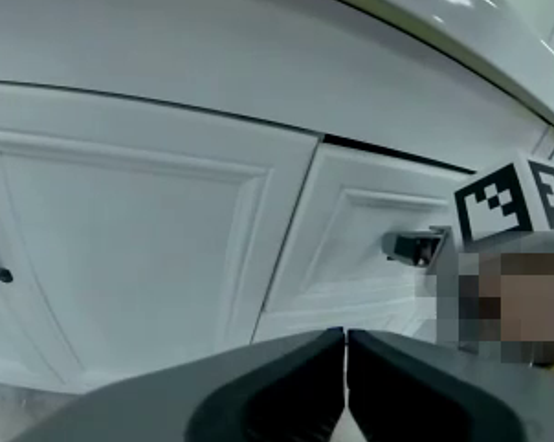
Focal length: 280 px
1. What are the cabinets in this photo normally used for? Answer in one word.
Storage
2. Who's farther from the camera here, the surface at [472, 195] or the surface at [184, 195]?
The surface at [184, 195].
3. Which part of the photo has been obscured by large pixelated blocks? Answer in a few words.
The right side, lower half
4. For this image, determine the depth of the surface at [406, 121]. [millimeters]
205 mm.
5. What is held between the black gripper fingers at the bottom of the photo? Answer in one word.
Nothing
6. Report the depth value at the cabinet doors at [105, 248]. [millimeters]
238 mm.
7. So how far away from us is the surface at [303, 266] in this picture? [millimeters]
298 mm.
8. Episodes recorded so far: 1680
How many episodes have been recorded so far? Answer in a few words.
1680 episodes
